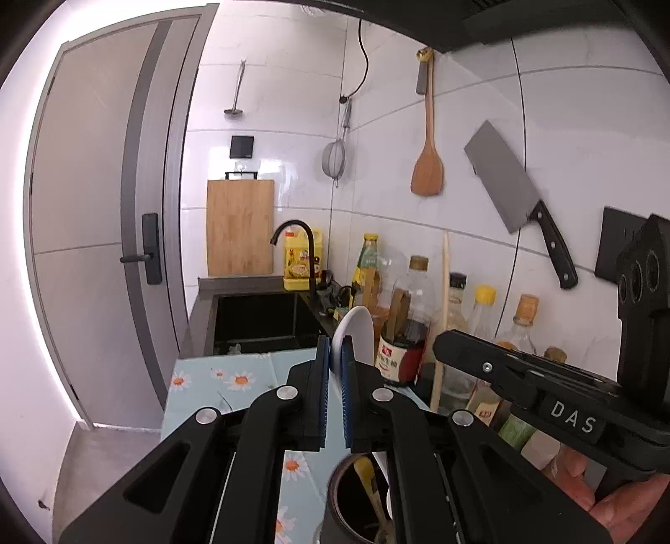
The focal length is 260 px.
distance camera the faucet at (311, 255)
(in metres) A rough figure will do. Roughly 0.89 metres
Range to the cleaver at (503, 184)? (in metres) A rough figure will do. Roughly 0.32 metres
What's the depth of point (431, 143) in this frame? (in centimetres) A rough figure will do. Roughly 47 centimetres
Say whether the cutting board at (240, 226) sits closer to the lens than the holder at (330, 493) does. No
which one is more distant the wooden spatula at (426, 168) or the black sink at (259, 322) The black sink
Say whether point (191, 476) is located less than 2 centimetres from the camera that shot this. No
